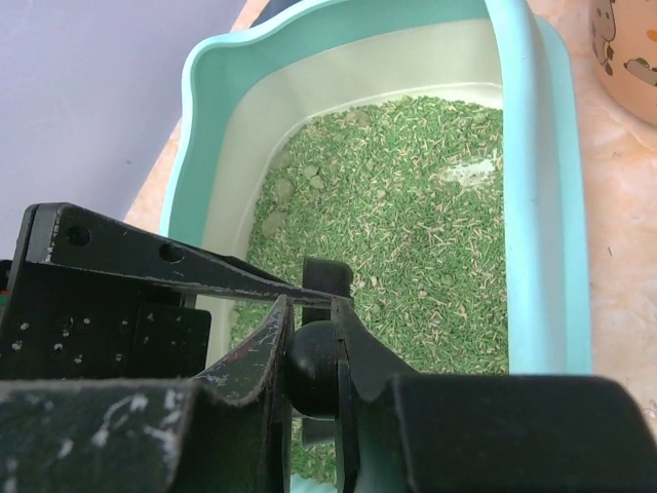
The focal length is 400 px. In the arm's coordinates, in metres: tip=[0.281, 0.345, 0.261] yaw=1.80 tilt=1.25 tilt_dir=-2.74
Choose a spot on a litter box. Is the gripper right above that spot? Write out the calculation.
Litter box: at (330, 55)
Spot straight below the gripper: (444, 352)
Error right in the image ~ -0.068 m
Error up in the image ~ 0.278 m
Image right, in the arm's axes = (cos(yaw), sin(yaw)) = (cos(1.80), sin(1.80)) = (-0.227, 0.974)
Image up, in the arm's axes = (-sin(yaw), cos(yaw)) = (-0.974, -0.227)
Move = error right * image right + error up * image up = -0.068 * (-0.227, 0.974) + 0.278 * (-0.974, -0.227) = (-0.255, -0.129) m
Target = tip + move = (0.281, 0.345) + (-0.255, -0.129) = (0.026, 0.216) m
Length of the move = sqrt((-0.255)**2 + (-0.129)**2) = 0.286 m
Lined up (within 0.02 m)? 0.286 >= 0.02, so no
